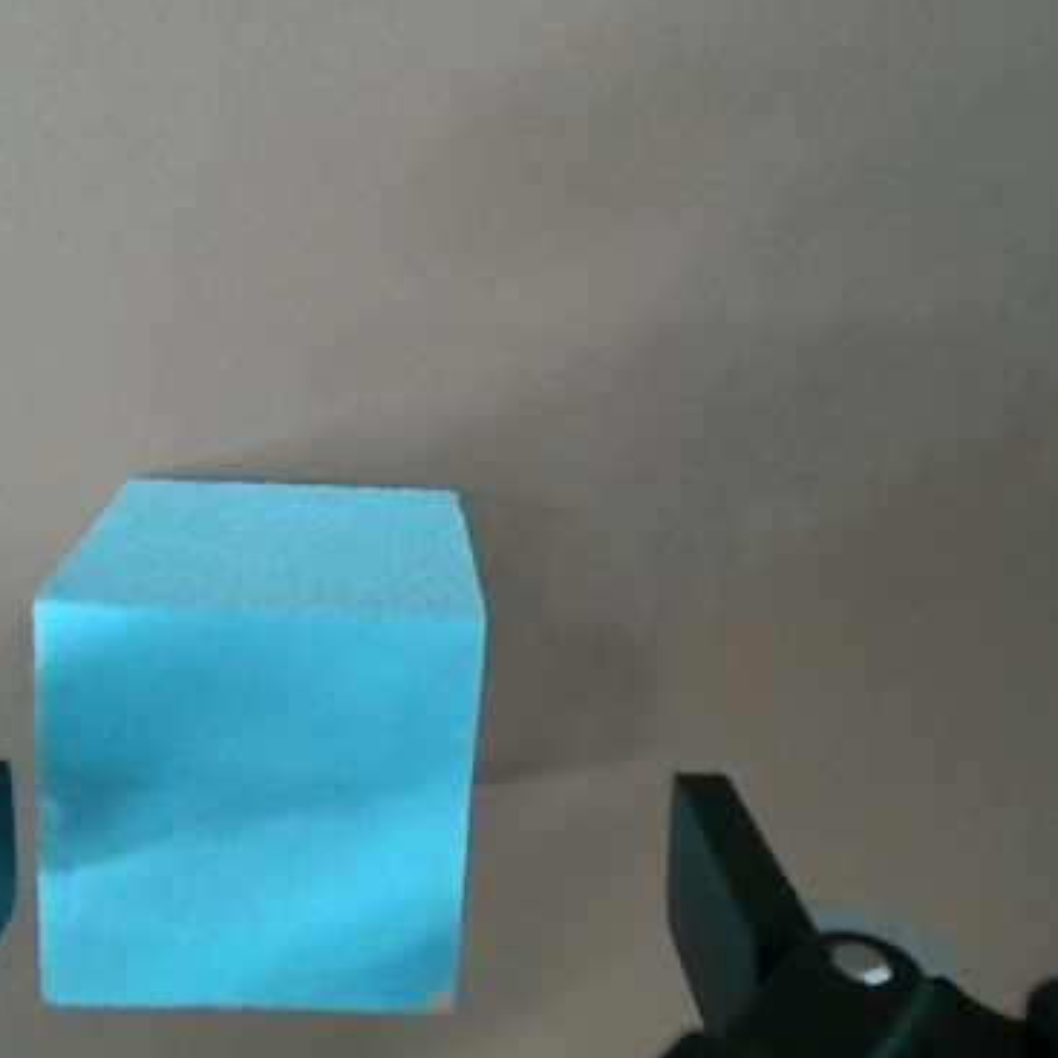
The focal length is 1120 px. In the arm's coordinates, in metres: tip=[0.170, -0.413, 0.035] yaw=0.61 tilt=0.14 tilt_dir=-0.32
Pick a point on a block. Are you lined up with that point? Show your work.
Block: pixel (263, 742)
Where the gripper would land: (342, 826)
Offset right in the picture ≈ -0.010 m
Offset up in the picture ≈ 0.022 m
Picture right, in the arm's axes = (cos(yaw), sin(yaw)) = (cos(0.61), sin(0.61)) = (0.820, 0.573)
Picture up, in the arm's axes = (-sin(yaw), cos(yaw)) = (-0.573, 0.820)
Move = offset right × picture right + offset up × picture up = -0.010 × (0.820, 0.573) + 0.022 × (-0.573, 0.820) = (-0.021, 0.012) m
New position = tip + move = (0.170, -0.413) + (-0.021, 0.012) = (0.149, -0.401) m
Length of the move = √((-0.021)² + 0.012²) = 0.024 m
Lined up (within 0.02 m)? 0.024 ≥ 0.02, so no
